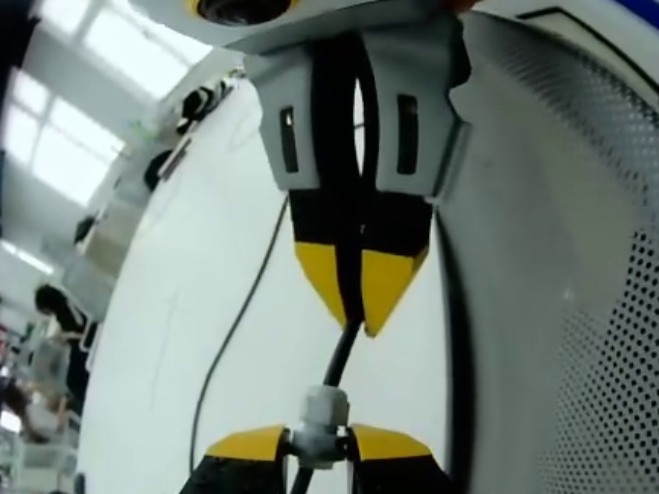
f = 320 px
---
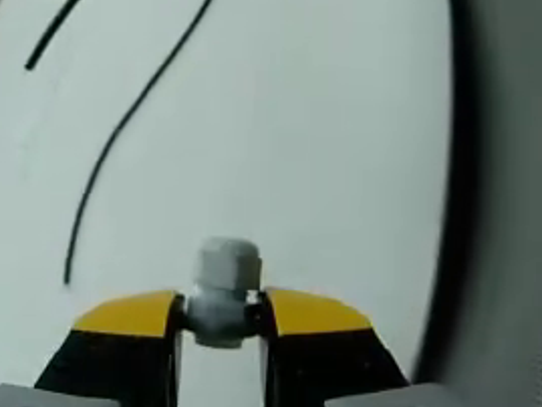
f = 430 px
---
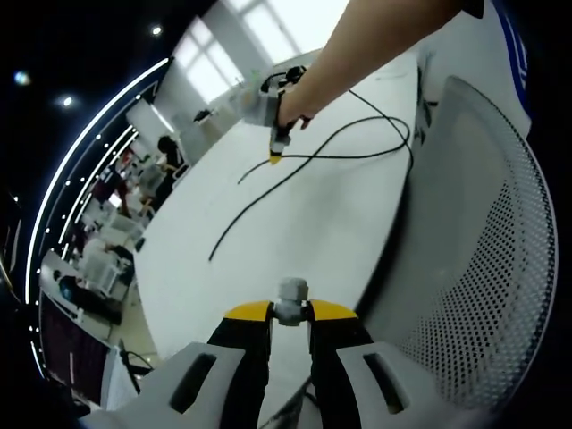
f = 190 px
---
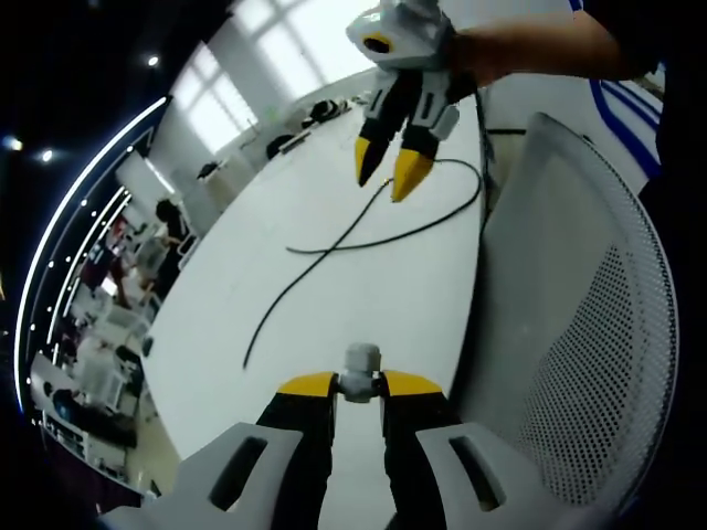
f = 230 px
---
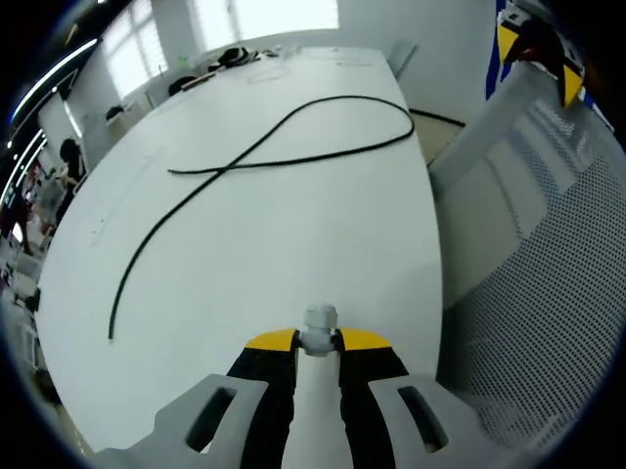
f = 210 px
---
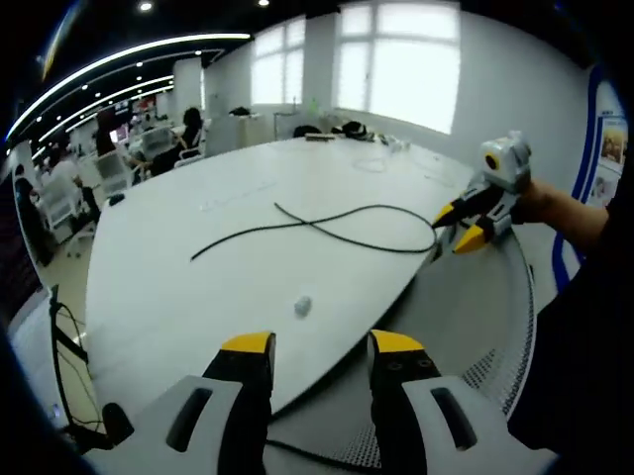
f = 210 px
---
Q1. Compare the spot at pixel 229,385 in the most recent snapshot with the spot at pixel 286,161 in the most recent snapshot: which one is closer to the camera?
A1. spot at pixel 229,385 in the most recent snapshot

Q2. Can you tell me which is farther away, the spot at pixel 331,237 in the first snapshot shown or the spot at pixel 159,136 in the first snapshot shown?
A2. spot at pixel 159,136 in the first snapshot shown

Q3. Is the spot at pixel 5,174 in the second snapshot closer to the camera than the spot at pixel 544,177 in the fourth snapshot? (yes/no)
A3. No.

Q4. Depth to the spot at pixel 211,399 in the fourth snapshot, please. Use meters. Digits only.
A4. 0.384

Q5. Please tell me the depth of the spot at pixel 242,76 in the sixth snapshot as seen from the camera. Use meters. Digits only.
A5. 3.152

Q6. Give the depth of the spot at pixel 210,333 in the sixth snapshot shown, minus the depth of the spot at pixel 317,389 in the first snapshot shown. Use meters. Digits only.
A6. 0.179

